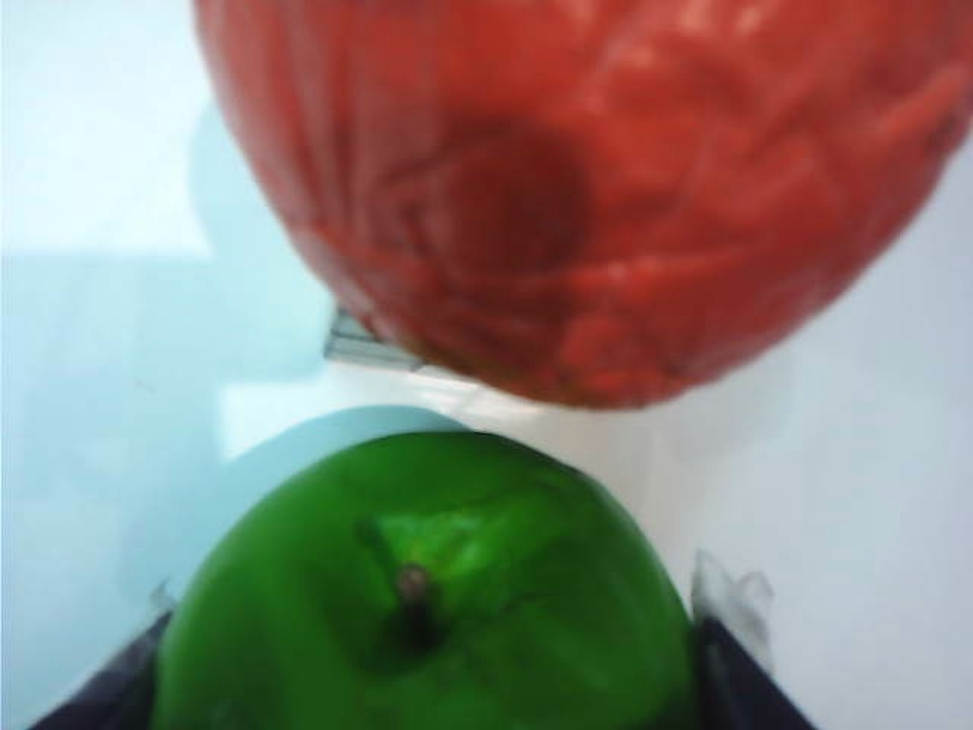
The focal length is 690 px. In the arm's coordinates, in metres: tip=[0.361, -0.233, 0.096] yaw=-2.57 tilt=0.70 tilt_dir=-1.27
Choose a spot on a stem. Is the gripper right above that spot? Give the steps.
Stem: pixel (411, 581)
Going straight down, the gripper lands at: (432, 643)
Gap right in the picture ≈ -0.004 m
Gap up in the picture ≈ 0.009 m
Picture right, in the arm's axes = (cos(yaw), sin(yaw)) = (cos(-2.57), sin(-2.57)) = (-0.841, -0.541)
Picture up, in the arm's axes = (-sin(yaw), cos(yaw)) = (0.541, -0.841)
Move = gap right · picture right + gap up · picture up = -0.004 · (-0.841, -0.541) + 0.009 · (0.541, -0.841) = (0.008, -0.005) m
Goal = tip + move = (0.361, -0.233) + (0.008, -0.005) = (0.369, -0.238) m
Distance to move = √(0.008² + (-0.005)²) = 0.009 m
Lined up (within 0.02 m)? 0.009 < 0.02, so yes
